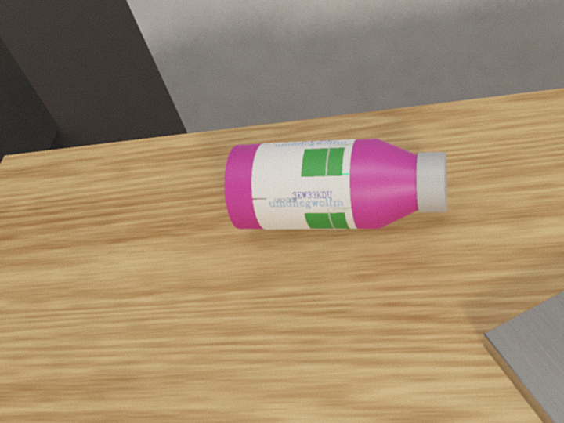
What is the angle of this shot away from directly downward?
43 deg
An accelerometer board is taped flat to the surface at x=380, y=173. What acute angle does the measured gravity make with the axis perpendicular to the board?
37 deg
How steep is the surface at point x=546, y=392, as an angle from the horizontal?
0 deg
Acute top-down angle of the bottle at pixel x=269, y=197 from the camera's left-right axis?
10 deg
